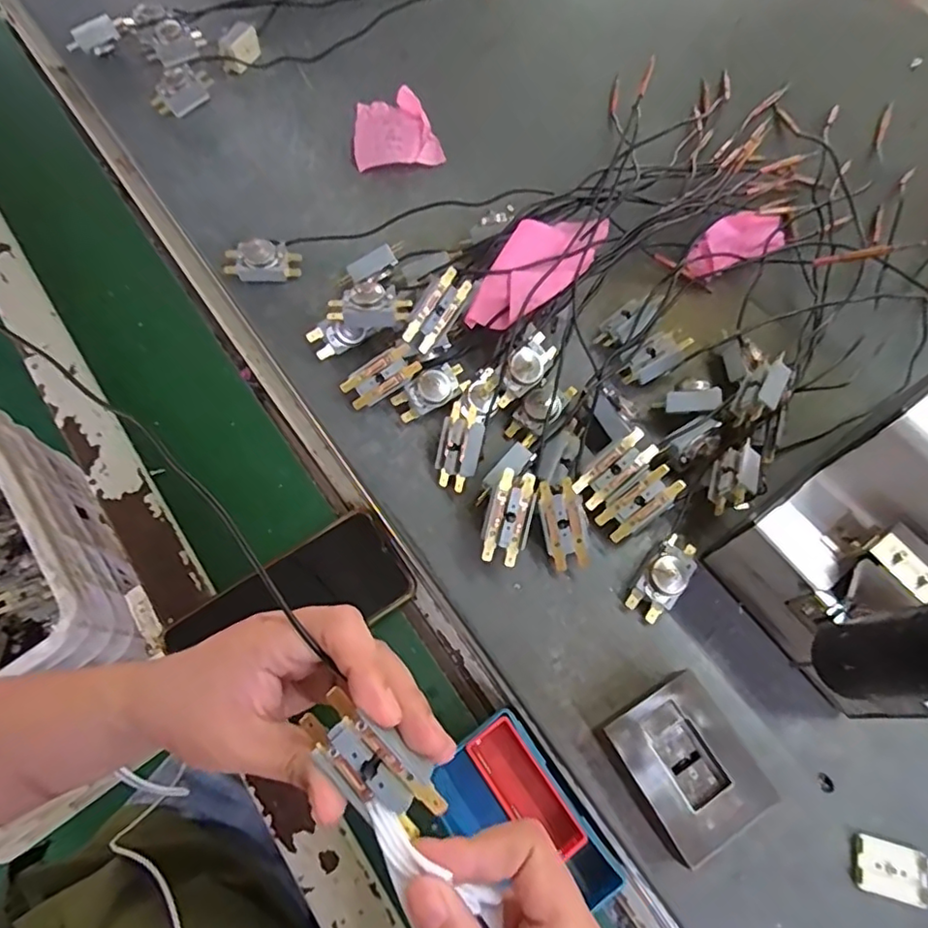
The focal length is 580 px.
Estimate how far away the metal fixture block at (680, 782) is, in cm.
34.3
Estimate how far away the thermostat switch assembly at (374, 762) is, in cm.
21.7
